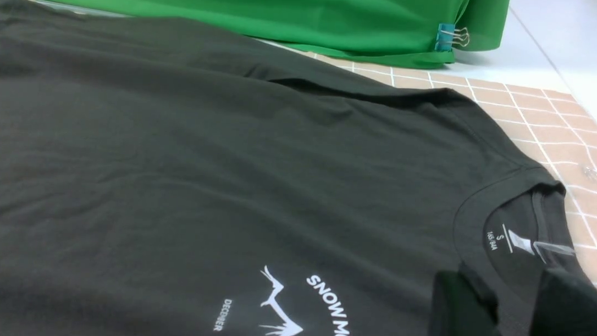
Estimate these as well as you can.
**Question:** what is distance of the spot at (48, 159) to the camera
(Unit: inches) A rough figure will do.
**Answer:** about 15 inches

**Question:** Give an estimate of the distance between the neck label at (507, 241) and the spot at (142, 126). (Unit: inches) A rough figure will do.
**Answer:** about 12 inches

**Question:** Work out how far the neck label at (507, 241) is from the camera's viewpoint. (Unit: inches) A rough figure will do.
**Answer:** about 14 inches

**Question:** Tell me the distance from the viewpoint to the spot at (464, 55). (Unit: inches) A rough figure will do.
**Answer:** about 29 inches

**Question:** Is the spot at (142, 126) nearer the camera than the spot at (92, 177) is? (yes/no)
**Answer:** no

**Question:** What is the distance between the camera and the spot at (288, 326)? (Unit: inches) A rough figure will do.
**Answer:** about 11 inches

